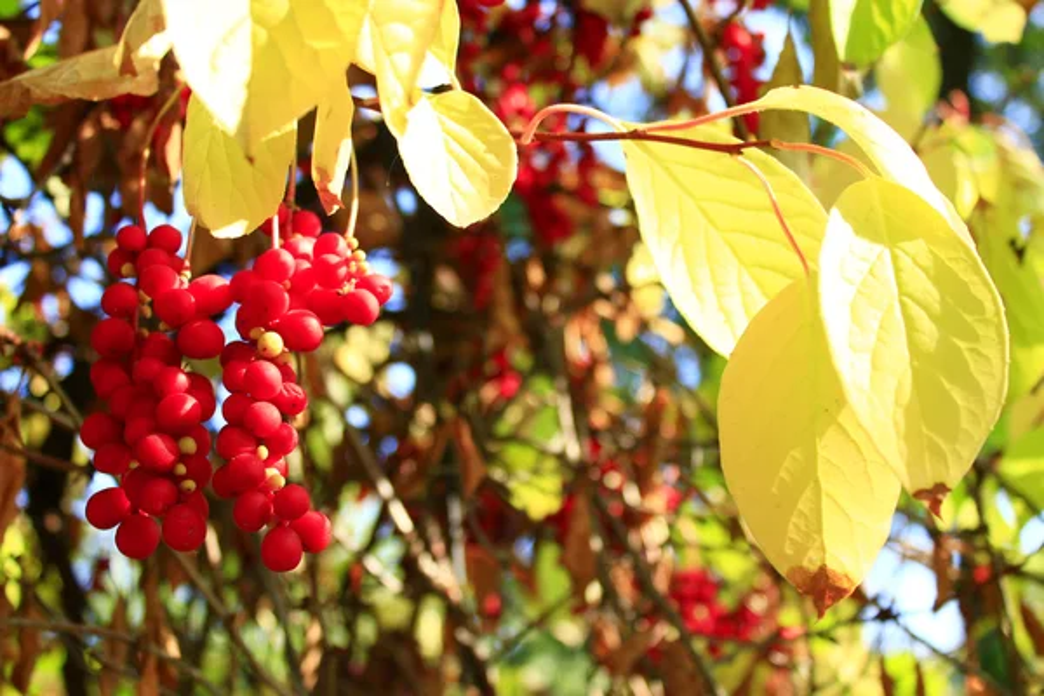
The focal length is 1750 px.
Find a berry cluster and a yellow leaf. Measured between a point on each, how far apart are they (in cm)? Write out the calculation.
Berry cluster: at (270, 376), depth ≈ 32.5 cm
Yellow leaf: at (803, 453), depth ≈ 33.2 cm
Gap in the image plane ≈ 10.1 cm
Depth gap = 33.2 - 32.5 = 0.7 cm
Straight-line distance = √(gap in the image plane² + depth gap²) = √(10.1² + 0.7²) = 10.1 cm
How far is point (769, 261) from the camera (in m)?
0.357
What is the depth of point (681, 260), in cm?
35.8
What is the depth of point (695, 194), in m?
0.362
